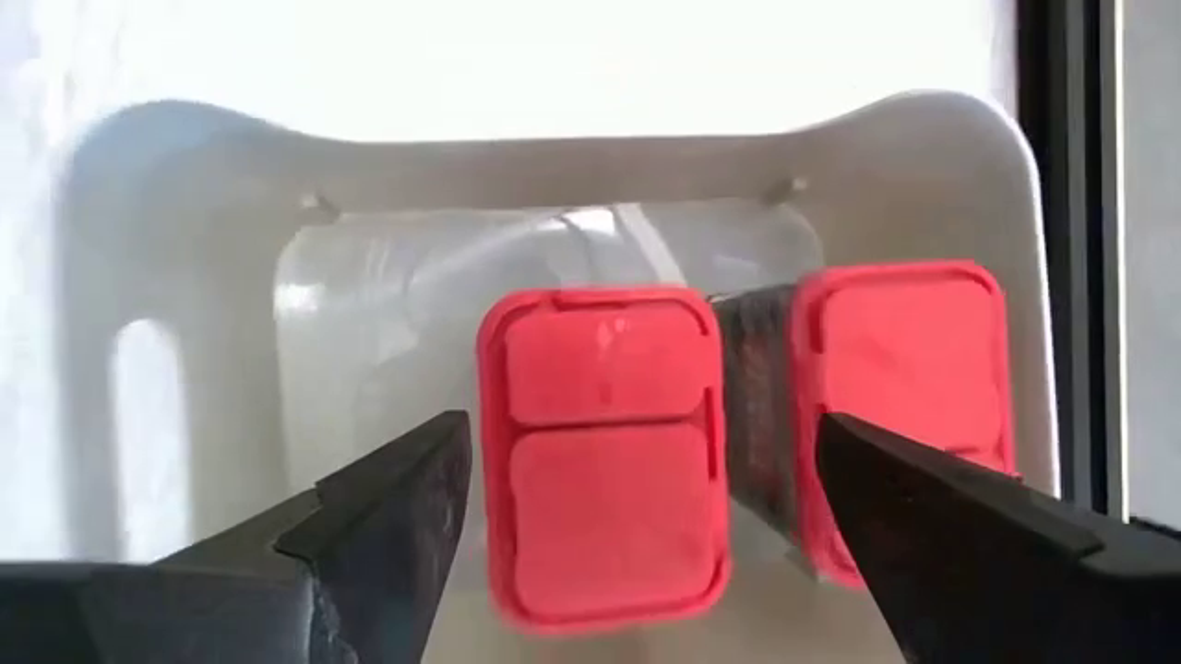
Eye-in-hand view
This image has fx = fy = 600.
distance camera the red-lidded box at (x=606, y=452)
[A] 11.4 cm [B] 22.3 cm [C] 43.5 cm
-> [A] 11.4 cm
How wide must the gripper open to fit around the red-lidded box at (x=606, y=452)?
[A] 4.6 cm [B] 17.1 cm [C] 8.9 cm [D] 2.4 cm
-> [A] 4.6 cm
